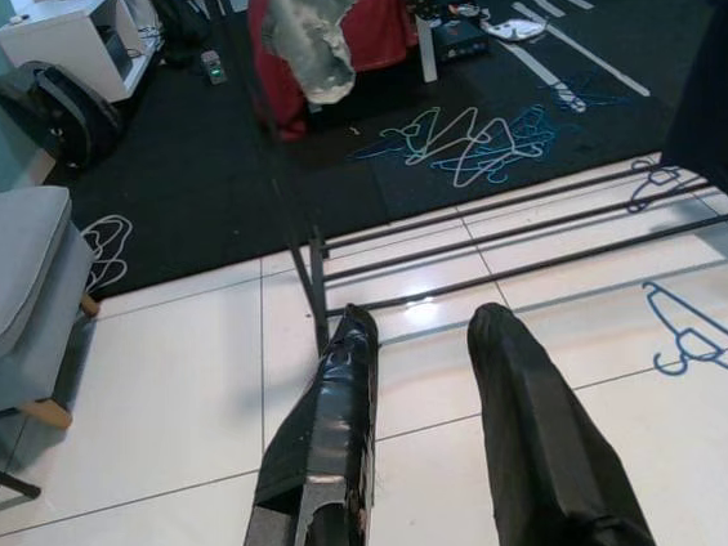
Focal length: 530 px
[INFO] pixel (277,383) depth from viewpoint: 103.1 cm
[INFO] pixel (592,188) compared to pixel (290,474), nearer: pixel (290,474)
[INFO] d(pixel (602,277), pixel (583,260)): 6.1 cm
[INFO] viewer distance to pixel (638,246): 110.7 cm
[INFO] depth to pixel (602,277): 106.0 cm
